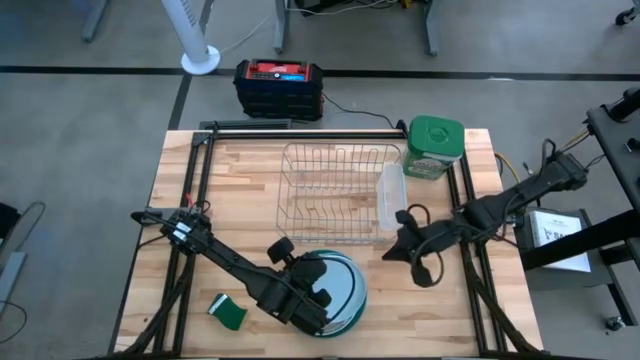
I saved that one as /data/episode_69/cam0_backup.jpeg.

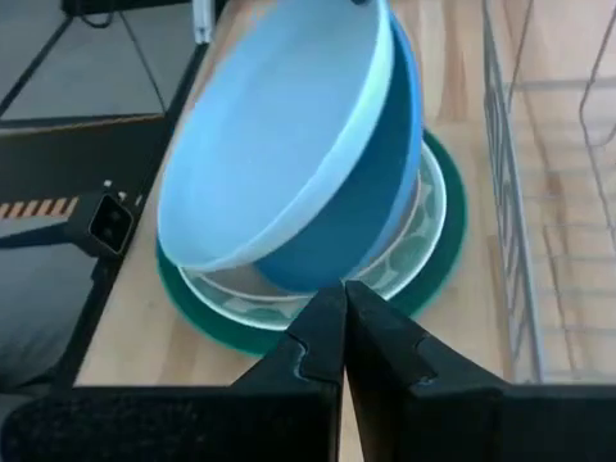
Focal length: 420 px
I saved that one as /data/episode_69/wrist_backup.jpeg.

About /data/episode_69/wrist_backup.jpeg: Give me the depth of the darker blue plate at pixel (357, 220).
20.7cm

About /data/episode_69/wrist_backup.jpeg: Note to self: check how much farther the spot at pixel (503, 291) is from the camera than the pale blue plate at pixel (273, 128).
4.3cm

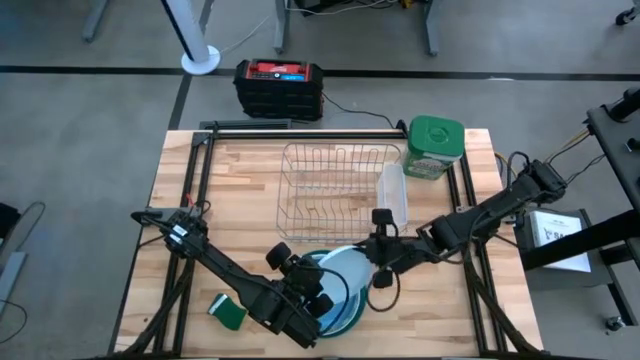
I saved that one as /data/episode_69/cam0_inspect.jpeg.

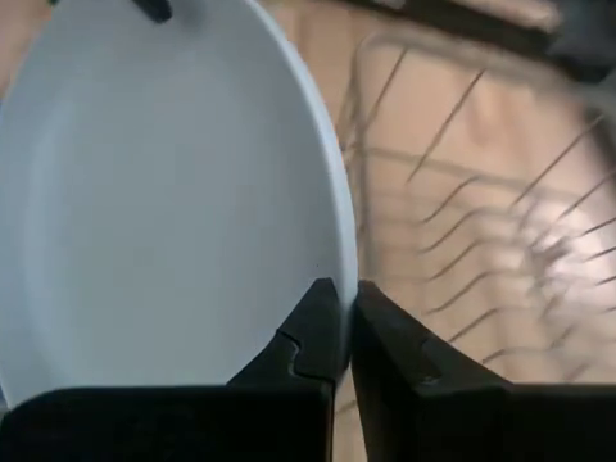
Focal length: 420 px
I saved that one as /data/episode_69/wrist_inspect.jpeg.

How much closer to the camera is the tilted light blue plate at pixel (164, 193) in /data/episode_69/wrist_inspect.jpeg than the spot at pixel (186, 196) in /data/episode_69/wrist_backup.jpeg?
12.2cm

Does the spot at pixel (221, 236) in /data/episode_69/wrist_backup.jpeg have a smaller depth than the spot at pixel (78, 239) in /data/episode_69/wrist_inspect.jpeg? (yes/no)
no

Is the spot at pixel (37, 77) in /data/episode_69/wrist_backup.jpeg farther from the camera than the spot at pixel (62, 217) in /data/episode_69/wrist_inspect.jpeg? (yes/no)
yes

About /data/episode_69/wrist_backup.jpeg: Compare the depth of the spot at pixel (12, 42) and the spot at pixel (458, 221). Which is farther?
the spot at pixel (12, 42)

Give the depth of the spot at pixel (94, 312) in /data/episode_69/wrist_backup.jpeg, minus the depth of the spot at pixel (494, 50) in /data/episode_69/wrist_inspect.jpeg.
-22.8cm

